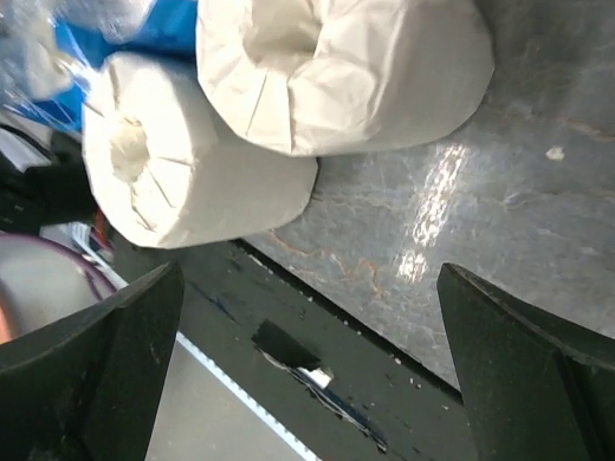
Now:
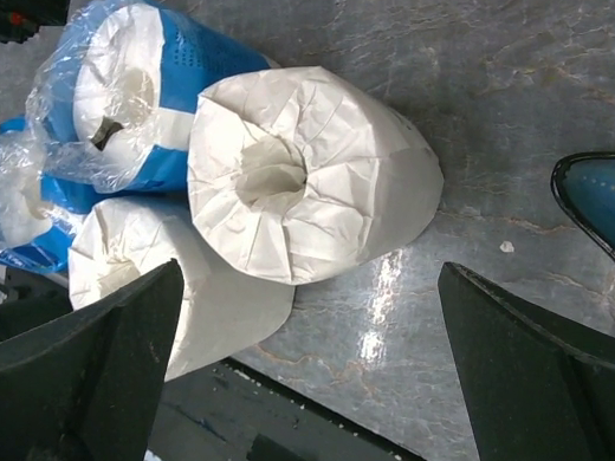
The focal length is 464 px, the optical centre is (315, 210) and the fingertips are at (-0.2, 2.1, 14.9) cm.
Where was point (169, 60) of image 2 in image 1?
out of view
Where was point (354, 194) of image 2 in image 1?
[369, 51]
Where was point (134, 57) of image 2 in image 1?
out of view
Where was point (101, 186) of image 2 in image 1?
[109, 33]
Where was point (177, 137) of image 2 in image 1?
out of view
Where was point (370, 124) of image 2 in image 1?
out of view
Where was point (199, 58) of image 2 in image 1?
out of view
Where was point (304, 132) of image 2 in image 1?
out of view
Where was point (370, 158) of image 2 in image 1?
[393, 7]
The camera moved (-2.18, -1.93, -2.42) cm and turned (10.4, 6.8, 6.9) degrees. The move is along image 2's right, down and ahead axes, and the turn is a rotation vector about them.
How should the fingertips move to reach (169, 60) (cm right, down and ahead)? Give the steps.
Same point in image 1: out of view, so can't triangulate
Estimated depth: about 23.6 cm
Right of the camera = (x - centre x) * depth / focal length = (169 - 315) * 23.6 / 464 = -7.4 cm
Down from the camera = (y - centre y) * depth / focal length = (60 - 210) * 23.6 / 464 = -7.6 cm
From the fingertips = (right, down, depth) - fingertips = (-7.4, -7.6, 23.6) - (-0.2, 2.1, 14.9) = (-7.2, -9.7, 8.7) cm
Between the fingers? no
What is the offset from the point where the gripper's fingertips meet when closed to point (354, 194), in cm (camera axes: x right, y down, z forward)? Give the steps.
Same point in image 1: (369, 51)
Lens distortion: small
Corrected for the turn = (369, 51) rotated by (-10.4, -6.8, -6.9) degrees = (299, 139)
Disparity in x = 299 - 354 = -55 px
Pixels from centre = 299 - 315 = -16 px
Depth = (focal length * move right - pixels from centre * move ahead) / disparity = (464 * (-2.18) - (-16) * (-2.42)) / (-55) = (-1011.52 - 38.72) / (-55) = -1050.24 / (-55) = 19.1 cm
Right of the camera = (x - centre x) * depth / focal length = (354 - 315) * 19.1 / 464 = 1.6 cm
Down from the camera = (y - centre y) * depth / focal length = (194 - 210) * 19.1 / 464 = -0.7 cm
From the fingertips = (right, down, depth) - fingertips = (1.6, -0.7, 19.1) - (-0.2, 2.1, 14.9) = (1.8, -2.8, 4.2) cm
Between the fingers? no
